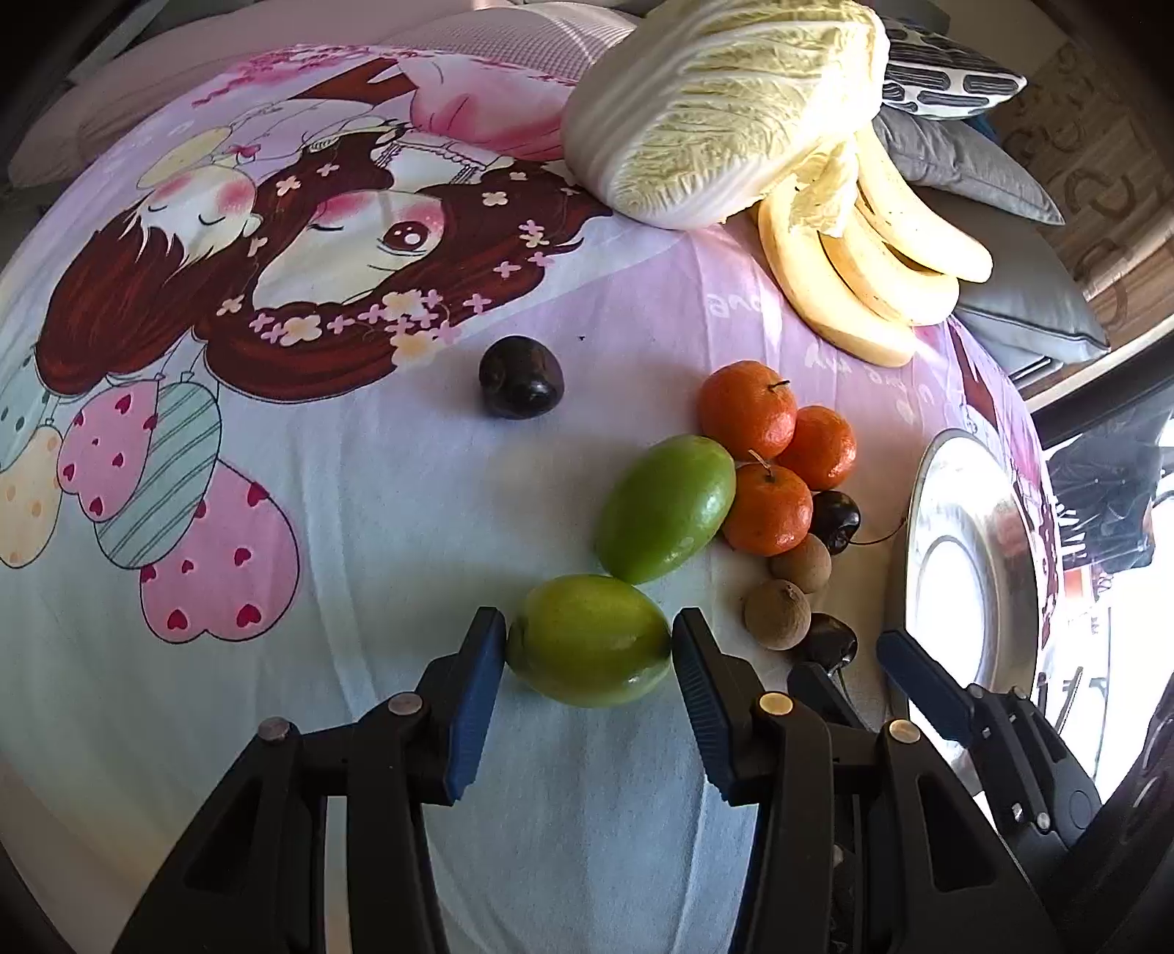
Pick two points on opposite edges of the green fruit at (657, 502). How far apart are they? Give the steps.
Actual span ≈ 3.4 cm
Edge pixels: (626, 474), (704, 545)
Span in the image = √((704 - 626)² + (545 - 474)²) = 105 px
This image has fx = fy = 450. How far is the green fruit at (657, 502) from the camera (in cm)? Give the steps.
Distance = focal length · actual span / span in the image = 450 · 3.4 / 105 = 14.6 cm
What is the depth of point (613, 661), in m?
0.108
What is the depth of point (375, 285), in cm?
15.2
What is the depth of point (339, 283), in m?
0.148
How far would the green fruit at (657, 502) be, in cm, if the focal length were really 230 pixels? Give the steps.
Distance = focal length · actual span / span in the image = 230 · 3.4 / 105 = 7.4 cm
